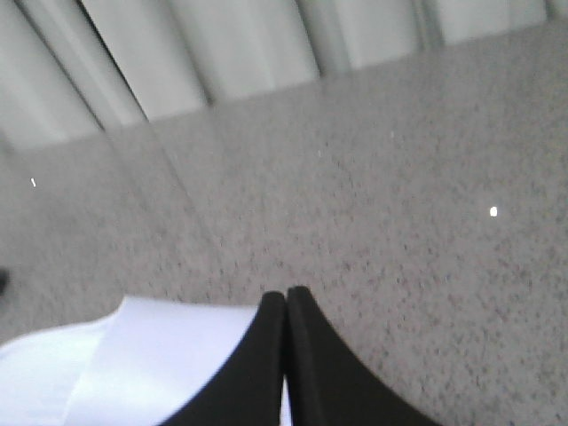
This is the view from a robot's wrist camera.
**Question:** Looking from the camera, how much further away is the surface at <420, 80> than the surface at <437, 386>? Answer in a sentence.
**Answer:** The extra depth of the surface at <420, 80> over the surface at <437, 386> is 0.268m.

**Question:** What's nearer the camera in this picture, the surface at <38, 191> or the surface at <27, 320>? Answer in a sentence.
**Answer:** Comparing the surface at <38, 191> with the surface at <27, 320>, the nearer to the camera is the surface at <27, 320>.

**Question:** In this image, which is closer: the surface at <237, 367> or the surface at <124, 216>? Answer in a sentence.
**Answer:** Comparing the surface at <237, 367> and the surface at <124, 216>, the smaller distance from the camera belongs to the surface at <237, 367>.

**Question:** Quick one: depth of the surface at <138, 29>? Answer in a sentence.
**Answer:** In this image, the depth of the surface at <138, 29> is roughly 0.561m.

